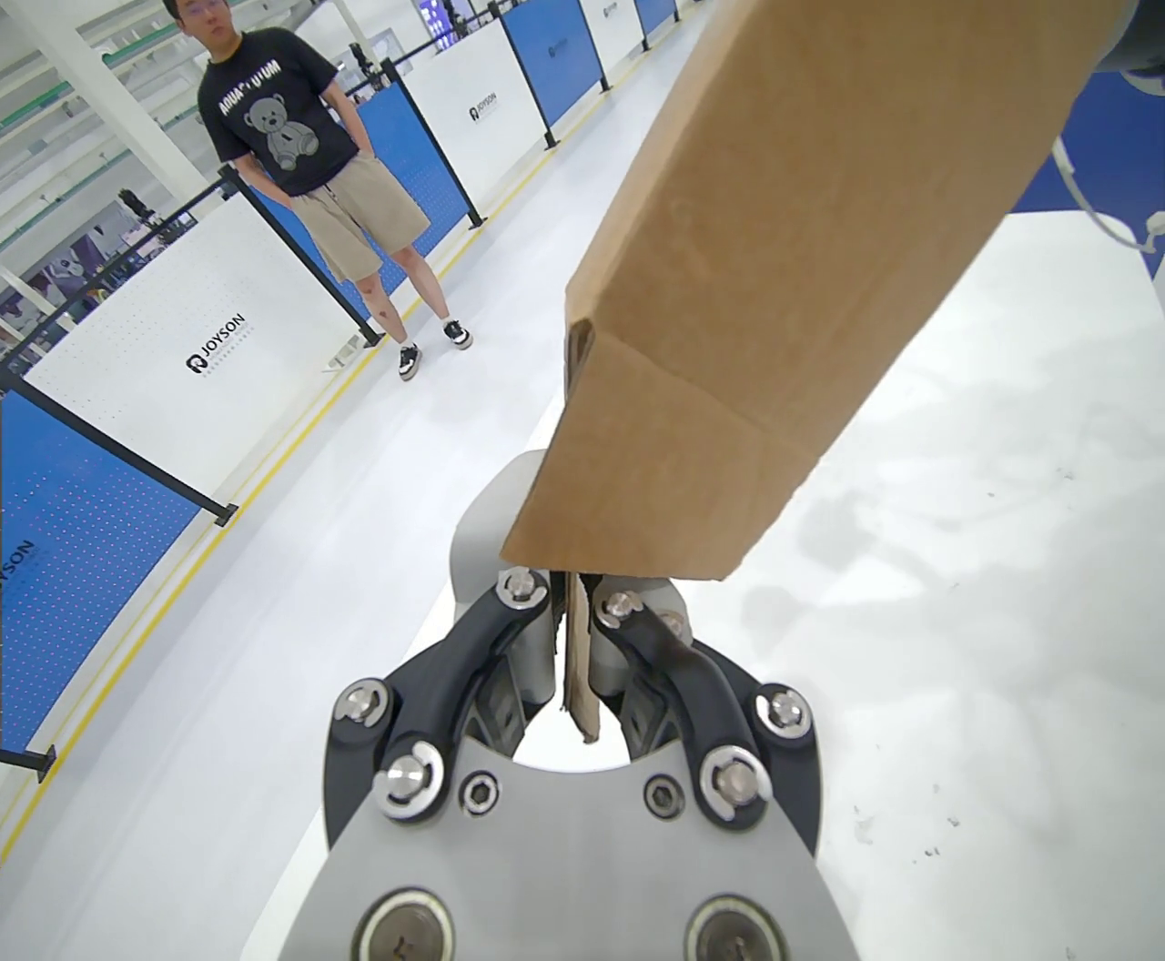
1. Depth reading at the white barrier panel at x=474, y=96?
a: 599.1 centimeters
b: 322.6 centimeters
b
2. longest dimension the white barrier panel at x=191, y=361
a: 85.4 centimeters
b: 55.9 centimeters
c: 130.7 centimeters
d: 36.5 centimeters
c
